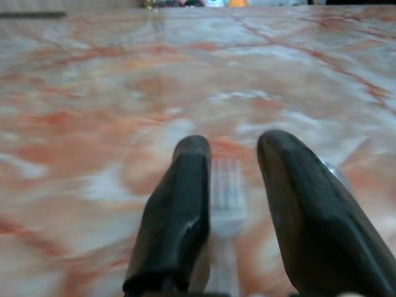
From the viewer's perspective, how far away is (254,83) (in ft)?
1.012

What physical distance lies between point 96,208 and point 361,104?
10.54 inches

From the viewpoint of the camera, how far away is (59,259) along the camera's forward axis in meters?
0.143

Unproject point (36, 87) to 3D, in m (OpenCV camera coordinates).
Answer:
(-0.218, -0.080, 0.335)

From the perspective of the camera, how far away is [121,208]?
16.9cm

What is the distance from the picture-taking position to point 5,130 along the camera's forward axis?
254 millimetres

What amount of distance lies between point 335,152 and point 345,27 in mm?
411

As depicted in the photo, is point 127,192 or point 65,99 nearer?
point 127,192

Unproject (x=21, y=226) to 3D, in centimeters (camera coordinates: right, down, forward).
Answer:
(-11.4, 5.1, 16.1)

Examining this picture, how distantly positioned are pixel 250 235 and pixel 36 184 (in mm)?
162

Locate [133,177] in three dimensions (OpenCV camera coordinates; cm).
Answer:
(-5.0, 2.3, 19.2)

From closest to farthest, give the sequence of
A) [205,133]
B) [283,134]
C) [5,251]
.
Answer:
1. [283,134]
2. [5,251]
3. [205,133]

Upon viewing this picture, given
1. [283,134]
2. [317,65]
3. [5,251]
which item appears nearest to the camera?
[283,134]

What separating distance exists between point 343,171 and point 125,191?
161 mm

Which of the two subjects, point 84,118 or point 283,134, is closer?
point 283,134

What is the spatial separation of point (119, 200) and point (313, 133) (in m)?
0.171

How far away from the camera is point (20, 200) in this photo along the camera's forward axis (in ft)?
0.587

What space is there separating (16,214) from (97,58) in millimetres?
318

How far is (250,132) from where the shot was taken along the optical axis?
228 millimetres

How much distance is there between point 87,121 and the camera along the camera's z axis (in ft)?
0.848

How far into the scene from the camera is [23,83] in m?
0.349

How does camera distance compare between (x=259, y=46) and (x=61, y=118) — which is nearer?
(x=61, y=118)

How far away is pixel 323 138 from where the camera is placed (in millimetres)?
217
